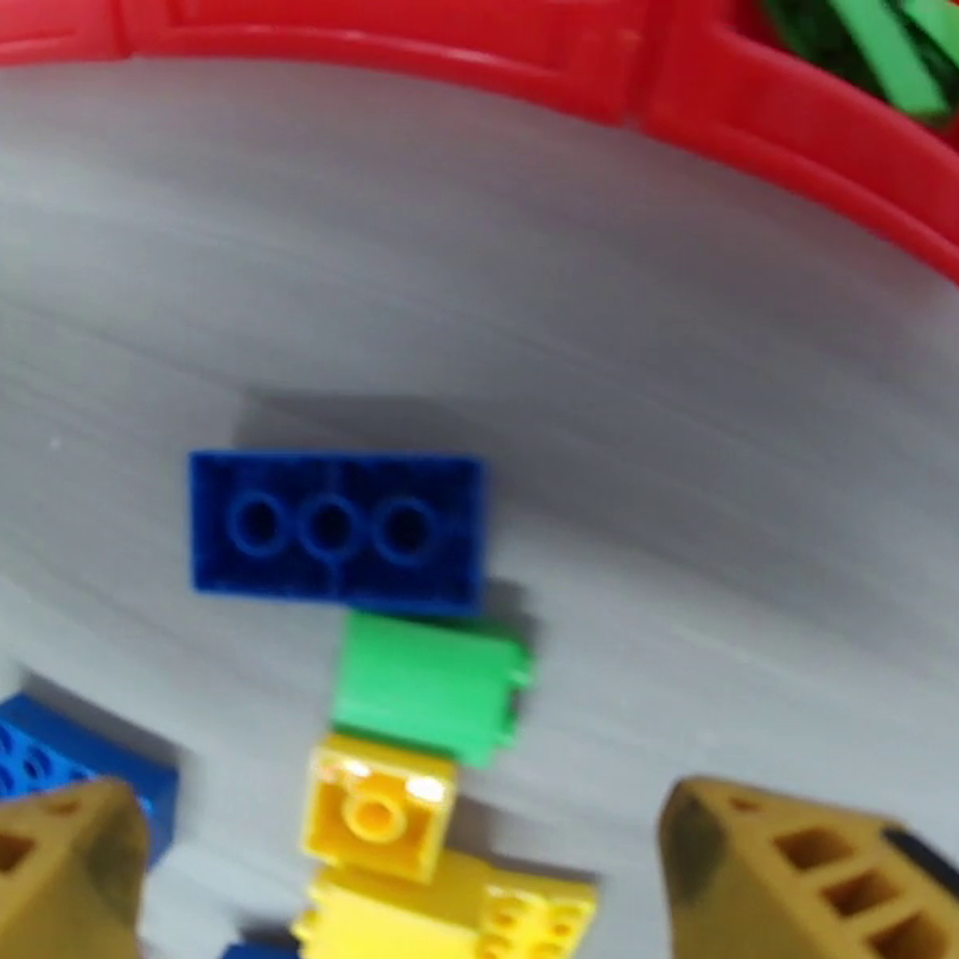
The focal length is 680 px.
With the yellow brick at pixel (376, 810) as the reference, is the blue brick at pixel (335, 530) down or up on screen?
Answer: up
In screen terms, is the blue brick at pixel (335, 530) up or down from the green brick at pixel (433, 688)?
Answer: up
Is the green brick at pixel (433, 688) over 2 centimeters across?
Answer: yes
